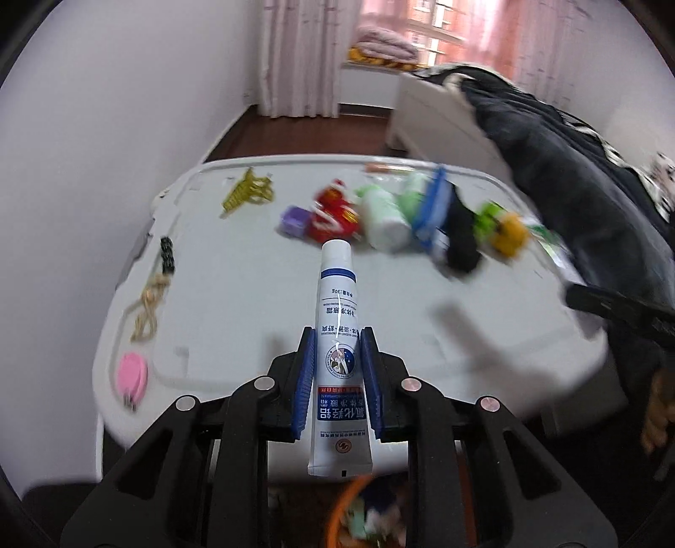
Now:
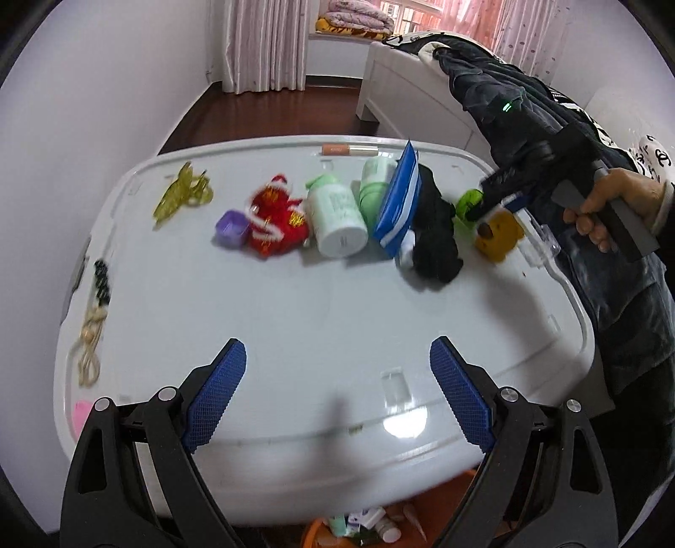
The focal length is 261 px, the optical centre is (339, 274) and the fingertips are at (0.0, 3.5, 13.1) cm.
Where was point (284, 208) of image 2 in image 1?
[341, 206]
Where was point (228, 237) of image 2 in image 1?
[291, 225]
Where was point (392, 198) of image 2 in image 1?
[427, 205]
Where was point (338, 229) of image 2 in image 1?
[387, 225]
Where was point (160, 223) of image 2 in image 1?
[227, 212]
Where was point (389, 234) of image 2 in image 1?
[425, 232]
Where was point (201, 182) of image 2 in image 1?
[265, 183]
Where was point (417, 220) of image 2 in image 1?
[446, 223]
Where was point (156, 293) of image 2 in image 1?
[222, 268]
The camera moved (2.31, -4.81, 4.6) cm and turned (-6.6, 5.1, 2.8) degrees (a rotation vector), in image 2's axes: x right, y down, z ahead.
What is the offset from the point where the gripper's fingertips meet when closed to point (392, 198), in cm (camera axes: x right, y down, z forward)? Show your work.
Match in image 1: (427, 205)
Lens distortion: too large to triangulate
Depth by eye ≈ 22.1 cm
Right of the camera ≈ 4.7 cm
Down from the camera ≈ -6.7 cm
Offset = (right, down, depth) − fingertips = (4.7, -6.7, 22.1) − (0.0, 3.5, 13.1) = (4.7, -10.2, 9.0) cm
Would the fingertips close on that exact spot? no
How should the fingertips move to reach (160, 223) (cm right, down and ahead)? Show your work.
Match in image 1: (227, 212)
Lens distortion: too large to triangulate
Depth by eye ≈ 24.5 cm
Right of the camera ≈ -20.7 cm
Down from the camera ≈ -5.9 cm
Offset = (right, down, depth) − fingertips = (-20.7, -5.9, 24.5) − (0.0, 3.5, 13.1) = (-20.7, -9.4, 11.4) cm
Would the fingertips close on that exact spot? no
